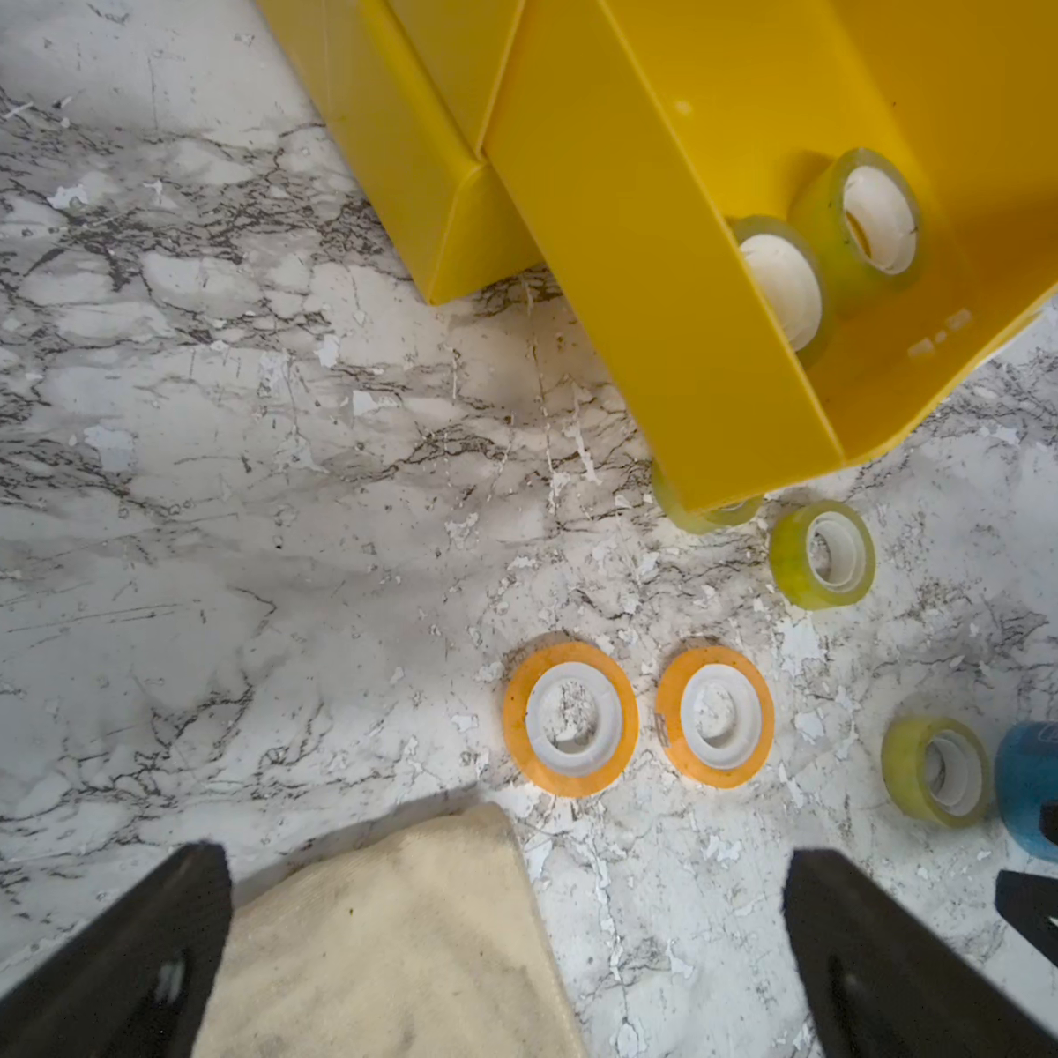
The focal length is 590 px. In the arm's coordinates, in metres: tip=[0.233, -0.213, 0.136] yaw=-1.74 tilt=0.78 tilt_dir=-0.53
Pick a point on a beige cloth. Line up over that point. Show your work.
Beige cloth: pixel (388, 953)
Going straight down, the gripper lands at: (387, 781)
Error right in the image ≈ 0.002 m
Error up in the image ≈ -0.048 m
Image right, in the arm's axes = (cos(yaw), sin(yaw)) = (cos(-1.74), sin(-1.74)) = (-0.168, -0.986)
Image up, in the arm's axes = (-sin(yaw), cos(yaw)) = (0.986, -0.168)
Move = error right × image right + error up × image up = 0.002 × (-0.168, -0.986) + (-0.048) × (0.986, -0.168) = (-0.048, 0.006) m
New position = tip + move = (0.233, -0.213) + (-0.048, 0.006) = (0.185, -0.207) m
Length of the move = √((-0.048)² + 0.006²) = 0.048 m
Lined up before the move (within 0.02 m)? 0.048 ≥ 0.02, so no
